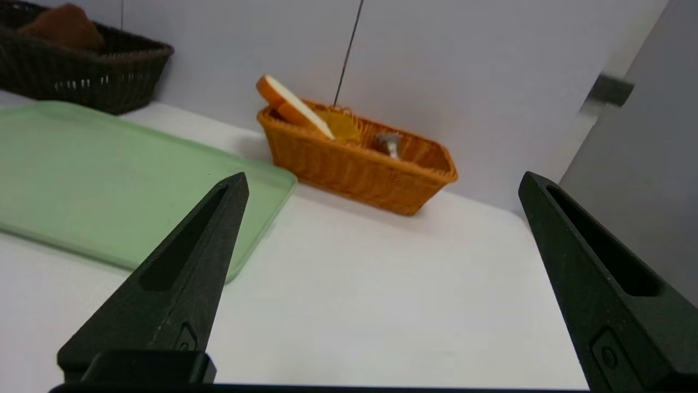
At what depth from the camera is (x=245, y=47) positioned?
614mm

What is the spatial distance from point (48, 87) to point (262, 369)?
53.4 centimetres

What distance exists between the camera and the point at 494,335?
1.149 ft

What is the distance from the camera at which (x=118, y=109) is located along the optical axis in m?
0.556

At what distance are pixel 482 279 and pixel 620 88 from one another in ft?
1.434

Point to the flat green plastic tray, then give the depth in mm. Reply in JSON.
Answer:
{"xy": [98, 174], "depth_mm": 396}

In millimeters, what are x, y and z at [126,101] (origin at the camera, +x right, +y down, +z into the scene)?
(-360, -156, 562)

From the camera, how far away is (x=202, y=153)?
1.698 ft

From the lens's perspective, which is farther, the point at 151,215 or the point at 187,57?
the point at 187,57

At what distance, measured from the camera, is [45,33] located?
0.533 m

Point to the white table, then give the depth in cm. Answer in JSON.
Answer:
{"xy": [381, 305], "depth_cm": 34.2}

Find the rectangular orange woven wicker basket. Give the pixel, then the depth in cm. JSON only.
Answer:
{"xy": [354, 164], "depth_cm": 48.3}

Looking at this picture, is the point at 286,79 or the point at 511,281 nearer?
the point at 511,281

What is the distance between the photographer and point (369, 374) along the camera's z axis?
26.8 centimetres

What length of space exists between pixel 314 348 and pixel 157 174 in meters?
0.300

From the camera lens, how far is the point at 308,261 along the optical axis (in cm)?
37.0

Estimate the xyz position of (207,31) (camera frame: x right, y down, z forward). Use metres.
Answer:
(-0.251, -0.291, 0.611)

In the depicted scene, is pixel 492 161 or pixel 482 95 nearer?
pixel 482 95

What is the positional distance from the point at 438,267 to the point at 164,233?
11.99 inches

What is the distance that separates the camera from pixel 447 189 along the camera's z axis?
2.231 feet
